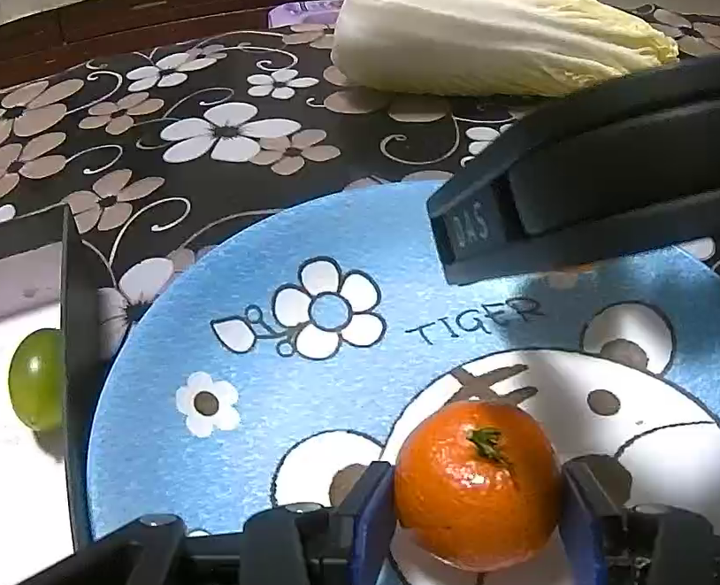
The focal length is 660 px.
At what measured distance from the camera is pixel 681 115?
0.211 ft

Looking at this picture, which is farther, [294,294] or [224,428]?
[294,294]

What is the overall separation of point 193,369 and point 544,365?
0.115 metres

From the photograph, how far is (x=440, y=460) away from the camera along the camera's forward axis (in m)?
0.135

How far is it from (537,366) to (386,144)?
0.547ft

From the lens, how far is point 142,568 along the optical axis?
0.083 meters

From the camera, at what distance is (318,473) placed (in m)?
0.191

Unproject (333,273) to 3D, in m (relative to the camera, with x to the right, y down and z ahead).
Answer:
(-0.010, -0.007, 0.240)

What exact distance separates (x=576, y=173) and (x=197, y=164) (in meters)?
0.284

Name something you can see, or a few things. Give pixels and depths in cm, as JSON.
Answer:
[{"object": "green tomato", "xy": [36, 378], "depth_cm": 19.5}, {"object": "tangerine", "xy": [478, 497], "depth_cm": 12.9}, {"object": "blue plate", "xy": [189, 469], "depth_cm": 18.6}]

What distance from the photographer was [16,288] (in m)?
0.248

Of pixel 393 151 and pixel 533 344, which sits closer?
pixel 533 344

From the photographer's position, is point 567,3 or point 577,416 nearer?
point 577,416

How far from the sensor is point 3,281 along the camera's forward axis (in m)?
0.245

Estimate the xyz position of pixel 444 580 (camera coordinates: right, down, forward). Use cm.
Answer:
(2.0, 7.6, 16.2)

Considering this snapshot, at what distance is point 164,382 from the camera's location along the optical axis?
0.647 ft

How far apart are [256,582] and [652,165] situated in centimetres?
7.1

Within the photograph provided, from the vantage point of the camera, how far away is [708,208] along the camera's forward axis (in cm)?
6.6
